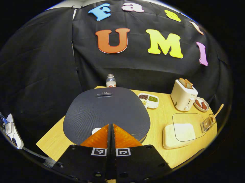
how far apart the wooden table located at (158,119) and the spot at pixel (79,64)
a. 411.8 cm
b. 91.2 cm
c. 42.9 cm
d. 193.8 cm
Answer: b.
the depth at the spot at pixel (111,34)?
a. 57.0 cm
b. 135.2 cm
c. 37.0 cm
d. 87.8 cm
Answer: a.
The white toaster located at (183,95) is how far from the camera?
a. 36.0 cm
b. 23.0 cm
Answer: a.
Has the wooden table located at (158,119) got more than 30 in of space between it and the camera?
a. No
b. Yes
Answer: a.
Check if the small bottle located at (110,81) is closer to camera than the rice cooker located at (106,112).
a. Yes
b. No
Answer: b.
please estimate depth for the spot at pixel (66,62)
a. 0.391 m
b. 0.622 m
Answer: b.
